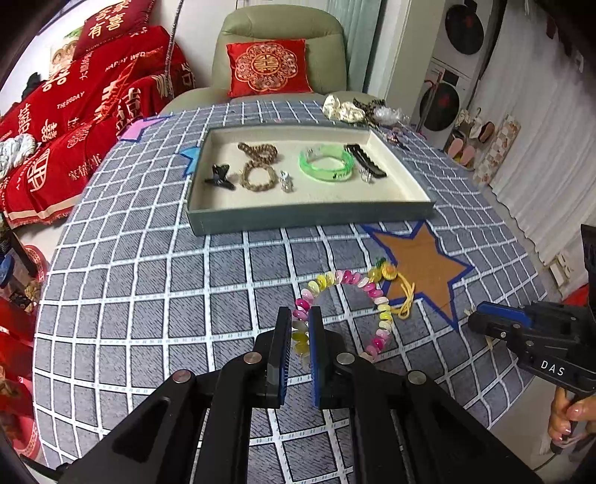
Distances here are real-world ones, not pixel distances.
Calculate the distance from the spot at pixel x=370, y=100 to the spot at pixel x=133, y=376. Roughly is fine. 44 in
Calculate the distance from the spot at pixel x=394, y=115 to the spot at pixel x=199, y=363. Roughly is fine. 24 in
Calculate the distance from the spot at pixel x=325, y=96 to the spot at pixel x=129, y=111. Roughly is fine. 35 in
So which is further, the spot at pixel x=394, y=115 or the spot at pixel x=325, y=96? the spot at pixel x=325, y=96
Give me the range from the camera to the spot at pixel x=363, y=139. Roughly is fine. 15 in
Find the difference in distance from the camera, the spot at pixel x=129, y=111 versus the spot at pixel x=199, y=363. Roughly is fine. 18 in
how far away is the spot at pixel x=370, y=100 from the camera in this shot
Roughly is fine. 32 in
